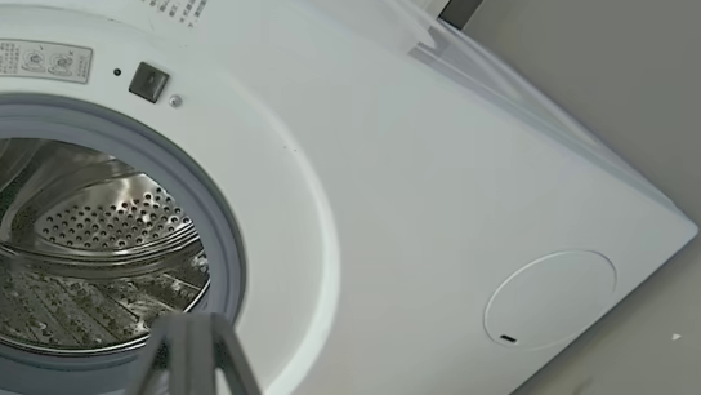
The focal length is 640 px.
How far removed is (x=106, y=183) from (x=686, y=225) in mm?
649

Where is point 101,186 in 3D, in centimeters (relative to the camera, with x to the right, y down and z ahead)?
(-34.0, -2.1, 84.9)

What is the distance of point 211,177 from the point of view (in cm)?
48.6

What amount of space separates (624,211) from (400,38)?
22.9 centimetres

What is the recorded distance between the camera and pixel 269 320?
0.565 metres

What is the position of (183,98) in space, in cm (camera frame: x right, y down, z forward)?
(-11.5, -7.0, 44.7)

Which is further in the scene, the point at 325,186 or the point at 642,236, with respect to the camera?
the point at 642,236

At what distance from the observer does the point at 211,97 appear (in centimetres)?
45.2

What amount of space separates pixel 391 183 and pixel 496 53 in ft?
1.806

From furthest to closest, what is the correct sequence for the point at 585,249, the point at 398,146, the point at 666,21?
the point at 666,21, the point at 585,249, the point at 398,146

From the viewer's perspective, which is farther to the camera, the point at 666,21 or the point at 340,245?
the point at 666,21

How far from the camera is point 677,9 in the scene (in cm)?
77.8

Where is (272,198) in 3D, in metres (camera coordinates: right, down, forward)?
(-0.060, 0.000, 0.506)

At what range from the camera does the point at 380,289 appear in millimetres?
554

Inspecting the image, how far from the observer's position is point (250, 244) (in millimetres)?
524

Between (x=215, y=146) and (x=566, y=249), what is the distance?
0.299m

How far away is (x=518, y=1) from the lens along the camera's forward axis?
101.6cm

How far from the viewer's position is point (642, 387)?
60.4cm

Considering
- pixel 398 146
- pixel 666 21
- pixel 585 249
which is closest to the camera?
pixel 398 146

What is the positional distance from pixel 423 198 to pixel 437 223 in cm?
2.9

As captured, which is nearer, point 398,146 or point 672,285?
point 398,146

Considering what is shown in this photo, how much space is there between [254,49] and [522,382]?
1.389 feet

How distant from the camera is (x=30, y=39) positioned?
39.9 cm
